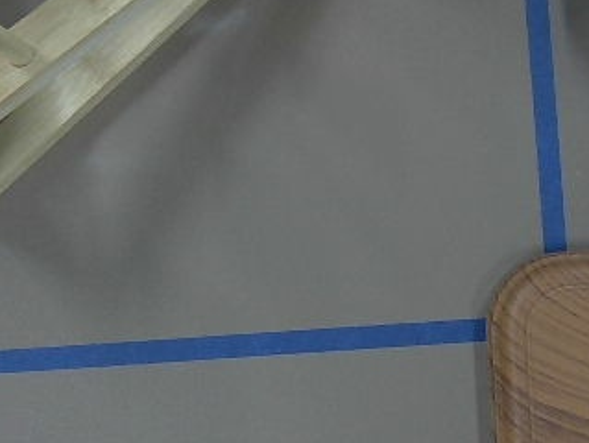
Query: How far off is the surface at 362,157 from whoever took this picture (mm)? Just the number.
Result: 376
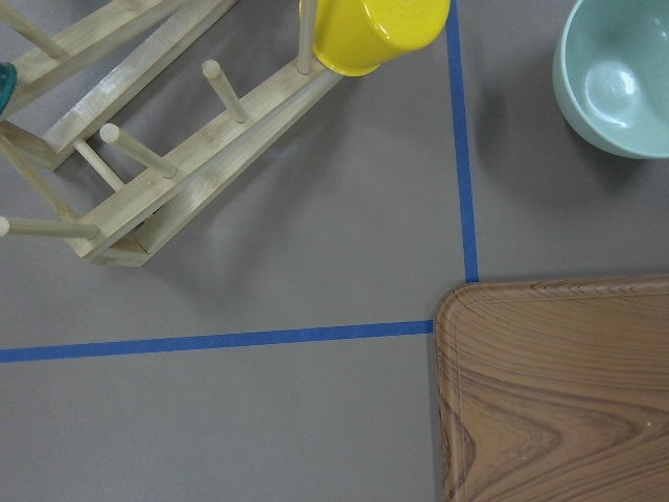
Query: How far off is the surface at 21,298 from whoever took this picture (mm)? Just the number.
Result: 375
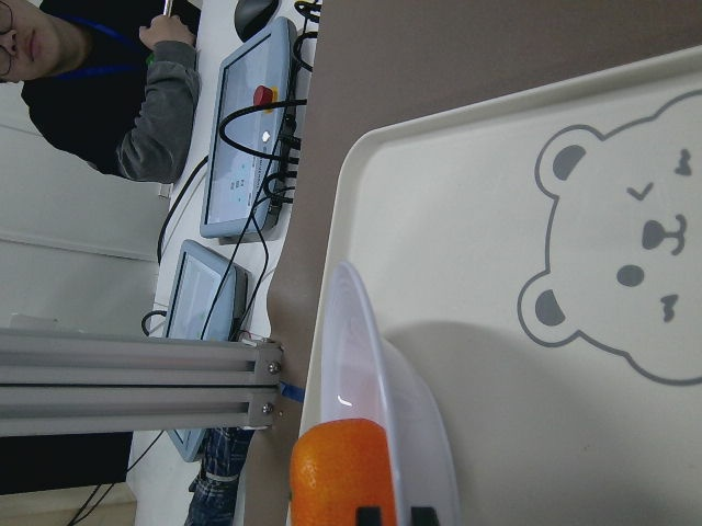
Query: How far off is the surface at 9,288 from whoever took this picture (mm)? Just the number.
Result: 1862
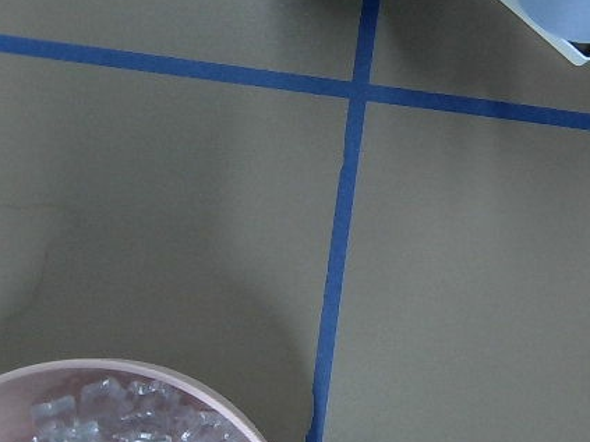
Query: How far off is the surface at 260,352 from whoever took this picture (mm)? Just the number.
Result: 382
